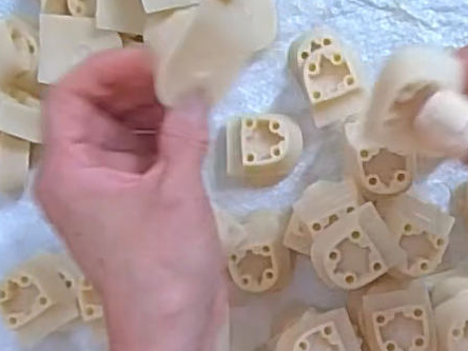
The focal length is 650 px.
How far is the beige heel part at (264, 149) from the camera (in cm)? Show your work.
Opposite edges: (225, 148), (303, 148)
Actual span ≈ 4.9 cm
Span in pixels = 303 − 225 = 78 px
Distance from the camera = focal length × actual span ÷ span in pixels = 650 × 4.9 ÷ 78 = 40.8 cm
